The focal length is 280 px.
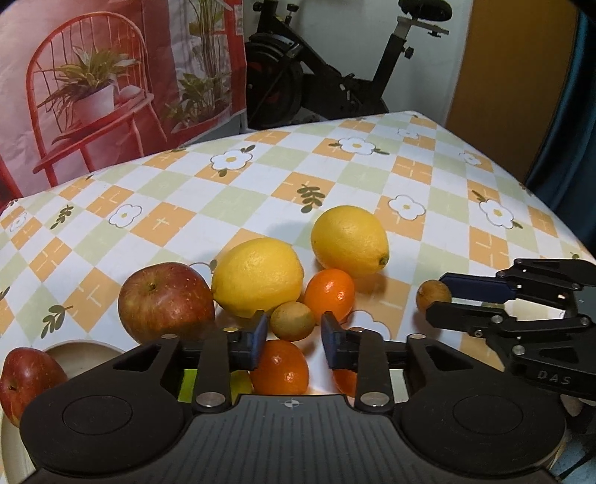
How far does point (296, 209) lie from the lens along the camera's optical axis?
0.946ft

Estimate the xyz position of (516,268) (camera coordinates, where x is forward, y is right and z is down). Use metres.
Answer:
(0.164, 0.174, 0.014)

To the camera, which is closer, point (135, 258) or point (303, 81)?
point (135, 258)

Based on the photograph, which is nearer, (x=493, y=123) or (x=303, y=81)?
(x=493, y=123)

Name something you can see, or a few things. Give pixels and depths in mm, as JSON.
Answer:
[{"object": "lemon", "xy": [257, 277], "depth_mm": 176}, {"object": "larger red apple", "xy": [166, 302], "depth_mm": 152}, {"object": "small greenish fruit", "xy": [293, 320], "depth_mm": 164}, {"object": "orange", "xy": [330, 292], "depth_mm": 186}]

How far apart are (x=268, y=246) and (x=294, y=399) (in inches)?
5.23

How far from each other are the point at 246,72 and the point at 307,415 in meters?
1.344

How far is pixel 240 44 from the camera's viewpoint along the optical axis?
0.948 metres

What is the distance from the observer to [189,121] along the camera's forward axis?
0.947m

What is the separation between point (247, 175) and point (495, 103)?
74.8cm

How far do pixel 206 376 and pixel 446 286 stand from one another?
0.174 metres

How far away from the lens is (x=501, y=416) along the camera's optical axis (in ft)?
0.137

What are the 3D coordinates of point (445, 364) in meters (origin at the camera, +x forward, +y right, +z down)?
(0.078, 0.051, 0.038)

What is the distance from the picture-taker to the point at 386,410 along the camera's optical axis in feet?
0.180

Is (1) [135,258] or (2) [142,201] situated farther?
(2) [142,201]

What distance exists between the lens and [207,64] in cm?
87.2

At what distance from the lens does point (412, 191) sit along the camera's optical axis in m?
0.314

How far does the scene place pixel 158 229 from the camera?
0.881 ft
